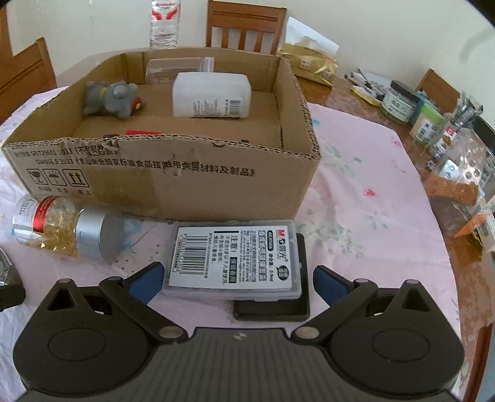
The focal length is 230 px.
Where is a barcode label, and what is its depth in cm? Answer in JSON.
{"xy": [234, 259], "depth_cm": 14.4}
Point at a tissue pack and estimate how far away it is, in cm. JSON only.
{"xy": [309, 62], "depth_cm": 38.5}
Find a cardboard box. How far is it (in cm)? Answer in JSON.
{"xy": [173, 173], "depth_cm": 13.2}
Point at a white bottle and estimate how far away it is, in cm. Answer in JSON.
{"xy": [213, 96], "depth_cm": 21.9}
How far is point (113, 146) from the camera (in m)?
0.115
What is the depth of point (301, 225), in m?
0.188
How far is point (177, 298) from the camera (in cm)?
14.3
